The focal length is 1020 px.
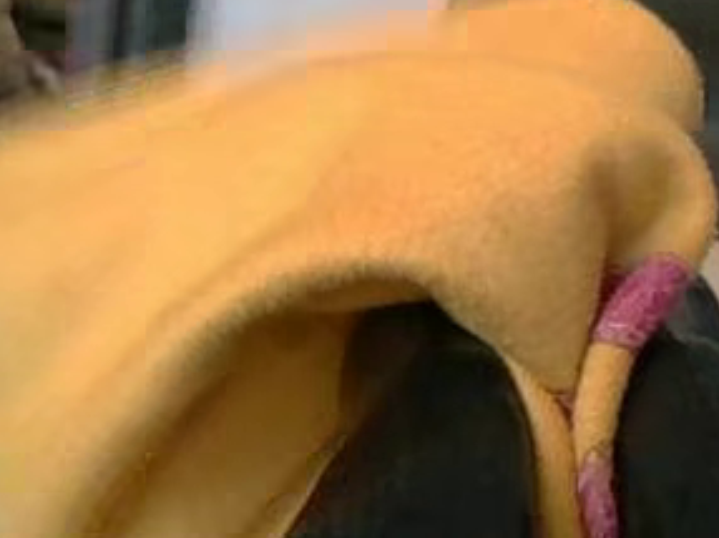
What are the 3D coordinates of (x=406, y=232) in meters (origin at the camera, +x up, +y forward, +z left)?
(0.003, 0.073, -0.003)

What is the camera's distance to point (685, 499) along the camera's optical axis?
63 millimetres

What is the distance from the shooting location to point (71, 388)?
0.290ft

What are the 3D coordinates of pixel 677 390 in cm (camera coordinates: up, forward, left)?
(-0.8, 7.0, -2.2)

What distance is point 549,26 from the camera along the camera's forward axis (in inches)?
4.34

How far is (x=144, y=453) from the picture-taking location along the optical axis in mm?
83

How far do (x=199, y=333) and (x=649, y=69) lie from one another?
5.6cm

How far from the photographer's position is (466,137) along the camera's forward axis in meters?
0.081

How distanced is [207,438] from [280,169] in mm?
23

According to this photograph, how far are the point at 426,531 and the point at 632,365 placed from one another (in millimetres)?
22

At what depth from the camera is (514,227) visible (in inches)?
2.86

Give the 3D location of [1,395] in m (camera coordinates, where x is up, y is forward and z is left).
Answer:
(-0.012, 0.099, 0.033)

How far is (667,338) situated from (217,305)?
1.34 inches

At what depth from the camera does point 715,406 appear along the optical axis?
0.223ft

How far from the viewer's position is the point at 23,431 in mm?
93

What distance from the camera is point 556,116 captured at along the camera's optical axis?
0.081m
